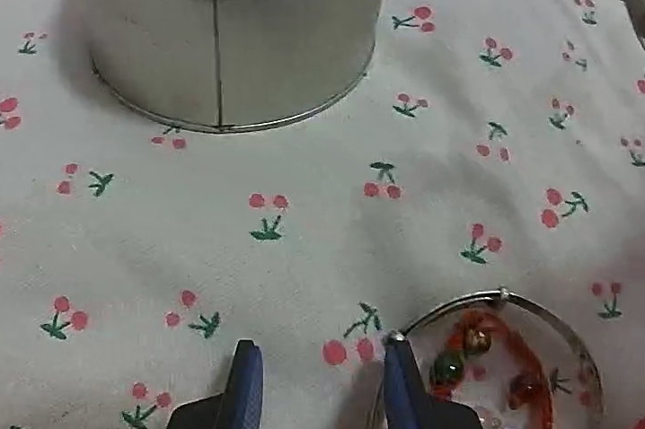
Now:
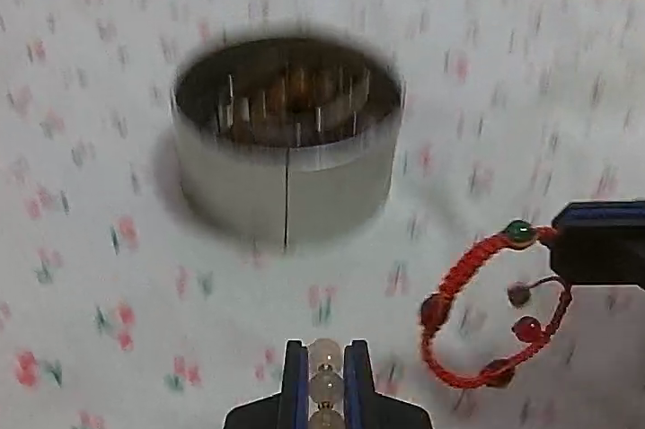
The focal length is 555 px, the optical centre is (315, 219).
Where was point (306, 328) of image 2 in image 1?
[244, 245]
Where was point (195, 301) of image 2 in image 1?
[84, 208]
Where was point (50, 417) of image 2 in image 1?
out of view
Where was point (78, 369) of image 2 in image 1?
out of view
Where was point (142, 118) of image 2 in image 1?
out of view
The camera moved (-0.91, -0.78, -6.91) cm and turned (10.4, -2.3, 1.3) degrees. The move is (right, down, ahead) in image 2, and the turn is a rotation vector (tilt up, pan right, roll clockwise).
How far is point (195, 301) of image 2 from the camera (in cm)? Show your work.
In image 1: (84, 208)
Lens distortion: too large to triangulate
Depth ≈ 20.6 cm
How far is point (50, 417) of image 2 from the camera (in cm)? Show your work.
In image 1: out of view, so can't triangulate
Depth ≈ 17.4 cm
